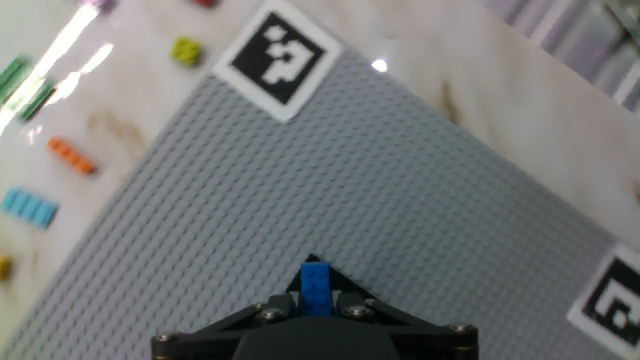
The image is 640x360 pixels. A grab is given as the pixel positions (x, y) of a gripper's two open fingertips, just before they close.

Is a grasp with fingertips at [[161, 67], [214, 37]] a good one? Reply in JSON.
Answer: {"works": true}

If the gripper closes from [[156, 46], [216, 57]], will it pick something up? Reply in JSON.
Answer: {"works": true}

